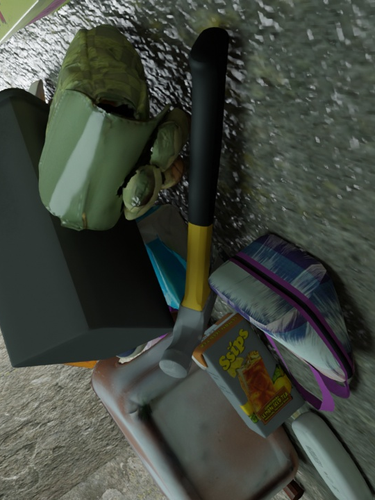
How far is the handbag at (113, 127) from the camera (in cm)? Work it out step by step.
Edge pixels: (104, 24), (104, 230)
Physical size across the line of sight ≈ 16.6 cm
Size in the image = 230 − 24 = 206 px
Focal length ≈ 640 px
Distance from the camera = focal length × physical size / size in the image = 640 × 16.6 / 206 = 51.6 cm
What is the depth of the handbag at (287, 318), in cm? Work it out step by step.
Edge pixels: (230, 257), (348, 397)
Physical size across the line of sight ≈ 15.4 cm
Size in the image = √((348 − 230)² + (397 − 257)²) = 183 px
Distance from the camera = focal length × physical size / size in the image = 640 × 15.4 / 183 = 53.9 cm
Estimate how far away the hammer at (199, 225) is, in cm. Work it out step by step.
Edge pixels: (214, 28), (179, 377)
Physical size across the line of sight ≈ 28.5 cm
Size in the image = √((214 − 179)² + (377 − 28)²) = 351 px
Distance from the camera = focal length × physical size / size in the image = 640 × 28.5 / 351 = 52.0 cm
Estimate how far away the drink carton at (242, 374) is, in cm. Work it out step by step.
Edge pixels: (209, 327), (286, 419)
Physical size across the line of sight ≈ 13.4 cm
Size in the image = √((286 − 209)² + (419 − 327)²) = 120 px
Distance from the camera = focal length × physical size / size in the image = 640 × 13.4 / 120 = 71.5 cm
